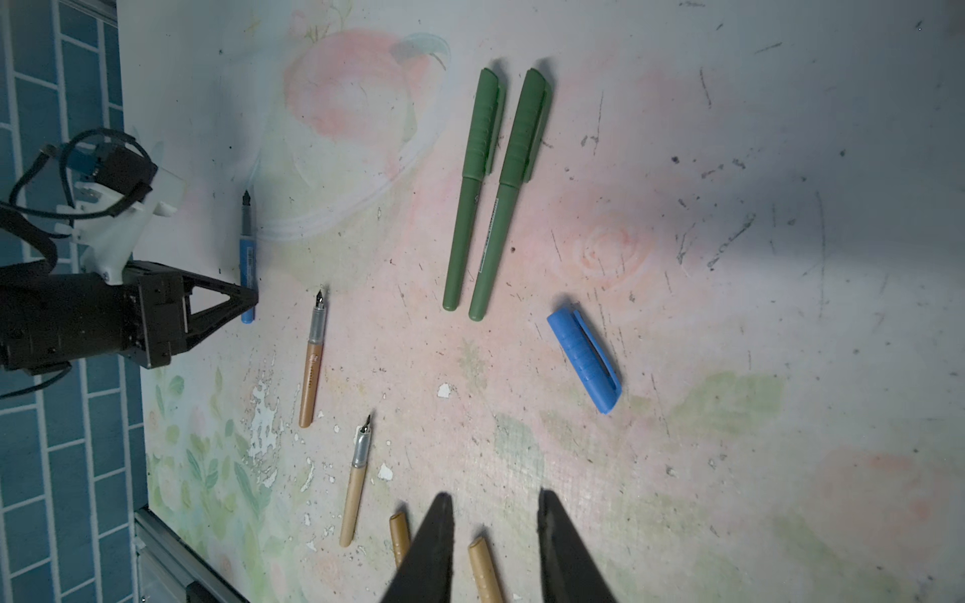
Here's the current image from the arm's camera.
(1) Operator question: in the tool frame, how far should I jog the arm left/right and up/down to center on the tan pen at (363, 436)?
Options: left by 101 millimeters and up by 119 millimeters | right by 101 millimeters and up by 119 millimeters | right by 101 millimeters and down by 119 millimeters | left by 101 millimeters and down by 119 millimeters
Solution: left by 101 millimeters and down by 119 millimeters
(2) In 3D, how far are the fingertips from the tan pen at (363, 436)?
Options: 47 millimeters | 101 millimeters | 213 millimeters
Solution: 213 millimeters
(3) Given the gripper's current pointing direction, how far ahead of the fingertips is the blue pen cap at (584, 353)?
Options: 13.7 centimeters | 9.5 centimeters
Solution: 9.5 centimeters
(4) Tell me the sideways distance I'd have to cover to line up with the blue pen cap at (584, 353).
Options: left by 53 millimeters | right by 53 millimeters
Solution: right by 53 millimeters
